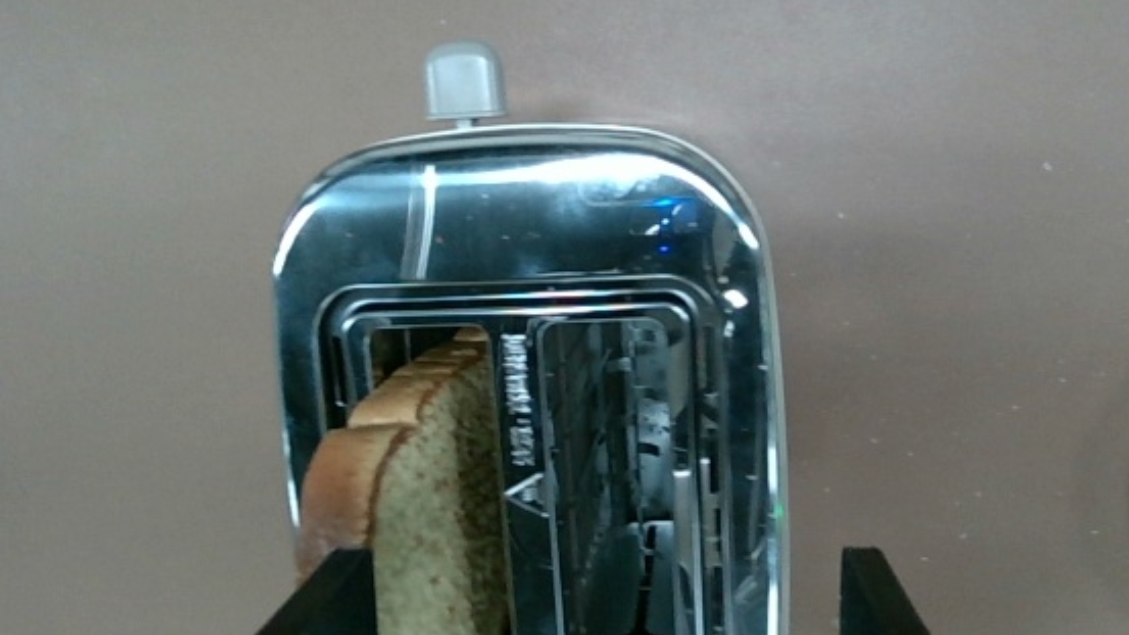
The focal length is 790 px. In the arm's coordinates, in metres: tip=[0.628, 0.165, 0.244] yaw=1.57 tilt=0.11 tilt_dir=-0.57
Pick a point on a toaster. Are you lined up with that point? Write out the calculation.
Toaster: at (597, 248)
Where the gripper would land: (643, 415)
Gap right in the picture ≈ -0.011 m
Gap up in the picture ≈ 0.056 m
Picture right, in the arm's axes = (cos(yaw), sin(yaw)) = (cos(1.57), sin(1.57)) = (0.001, 1.000)
Picture up, in the arm's axes = (-sin(yaw), cos(yaw)) = (-1.000, 0.001)
Move = gap right * picture right + gap up * picture up = -0.011 * (0.001, 1.000) + 0.056 * (-1.000, 0.001) = (-0.056, -0.011) m
New position = tip + move = (0.628, 0.165) + (-0.056, -0.011) = (0.572, 0.154) m
Distance to move = sqrt((-0.056)^2 + (-0.011)^2) = 0.057 m
Lined up (within 0.02 m)? 0.057 >= 0.02, so no
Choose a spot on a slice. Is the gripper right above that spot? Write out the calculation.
Slice: at (401, 482)
Where the gripper would land: (643, 415)
Gap right in the picture ≈ -0.063 m
Gap up in the picture ≈ -0.005 m
Picture right, in the arm's axes = (cos(yaw), sin(yaw)) = (cos(1.57), sin(1.57)) = (0.001, 1.000)
Picture up, in the arm's axes = (-sin(yaw), cos(yaw)) = (-1.000, 0.001)
Move = gap right * picture right + gap up * picture up = -0.063 * (0.001, 1.000) + (-0.005) * (-1.000, 0.001) = (0.005, -0.063) m
New position = tip + move = (0.628, 0.165) + (0.005, -0.063) = (0.633, 0.102) m
Distance to move = sqrt(0.005^2 + (-0.063)^2) = 0.063 m
Lined up (within 0.02 m)? 0.063 >= 0.02, so no
